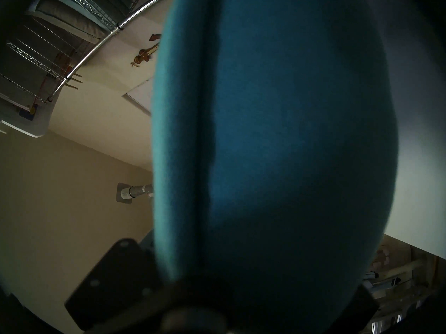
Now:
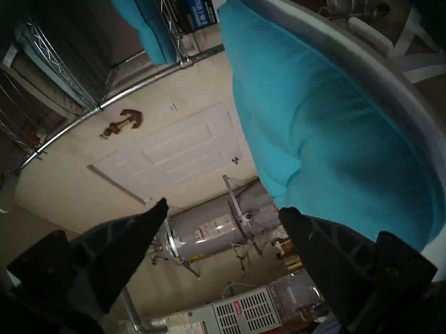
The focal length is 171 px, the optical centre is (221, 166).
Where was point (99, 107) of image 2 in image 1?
[118, 27]
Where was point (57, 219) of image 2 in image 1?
[99, 147]
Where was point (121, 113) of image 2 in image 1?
[150, 39]
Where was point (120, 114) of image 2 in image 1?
[149, 40]
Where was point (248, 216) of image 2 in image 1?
hidden
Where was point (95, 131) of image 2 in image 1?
[126, 59]
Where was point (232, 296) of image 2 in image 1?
hidden
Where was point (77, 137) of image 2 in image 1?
[110, 65]
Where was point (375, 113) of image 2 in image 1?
moved
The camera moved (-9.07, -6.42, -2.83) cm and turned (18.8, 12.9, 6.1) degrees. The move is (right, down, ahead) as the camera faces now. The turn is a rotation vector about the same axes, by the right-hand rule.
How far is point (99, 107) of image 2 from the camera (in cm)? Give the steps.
Match in image 1: (118, 27)
Lens distortion: too large to triangulate
Estimated depth: about 54.8 cm
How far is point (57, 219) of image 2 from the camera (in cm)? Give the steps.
Match in image 1: (99, 147)
Lens distortion: too large to triangulate
Estimated depth: about 170.1 cm
